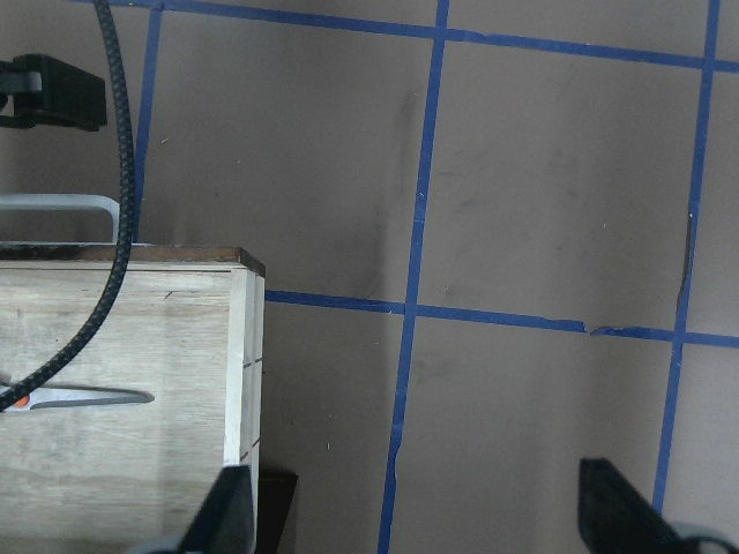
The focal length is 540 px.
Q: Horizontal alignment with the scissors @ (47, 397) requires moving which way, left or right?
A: left
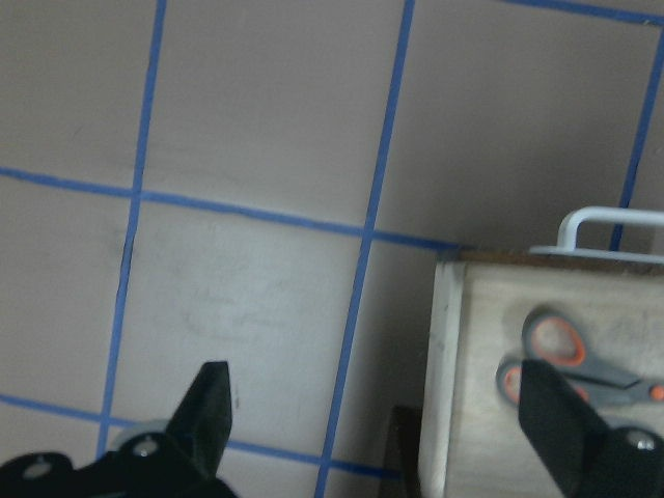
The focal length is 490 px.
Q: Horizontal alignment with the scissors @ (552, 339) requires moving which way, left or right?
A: right
